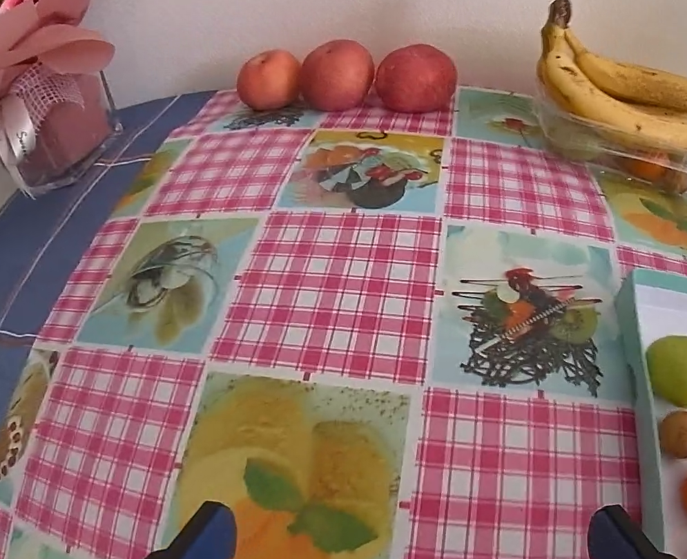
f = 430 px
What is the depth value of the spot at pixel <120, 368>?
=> Somewhere near 0.243m.
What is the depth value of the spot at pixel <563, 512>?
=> Somewhere near 0.157m.
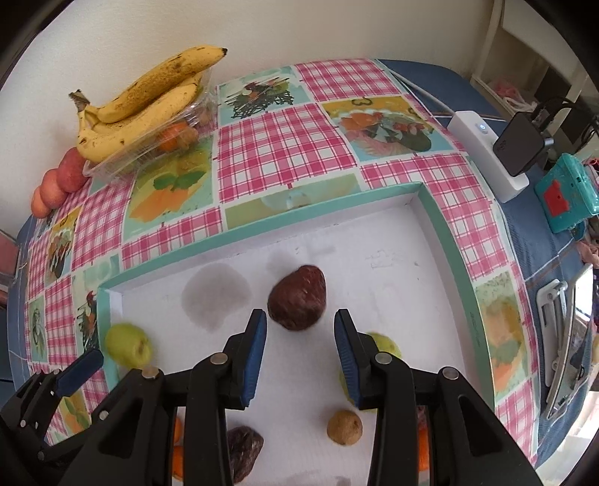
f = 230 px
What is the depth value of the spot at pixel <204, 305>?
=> Somewhere near 0.167m.
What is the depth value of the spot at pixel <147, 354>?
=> Somewhere near 0.137m.
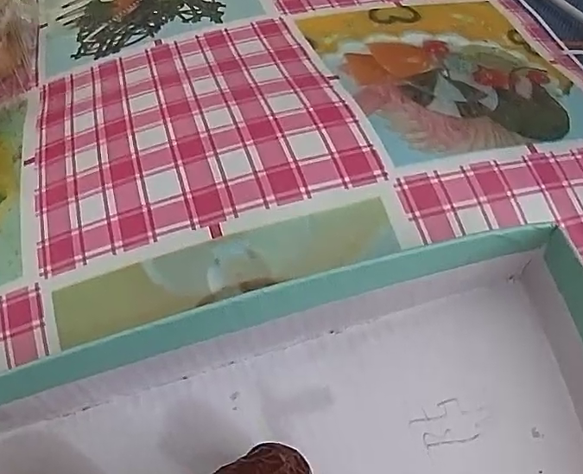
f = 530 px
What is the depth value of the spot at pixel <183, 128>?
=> Somewhere near 0.203m.
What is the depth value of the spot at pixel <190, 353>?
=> Somewhere near 0.144m.
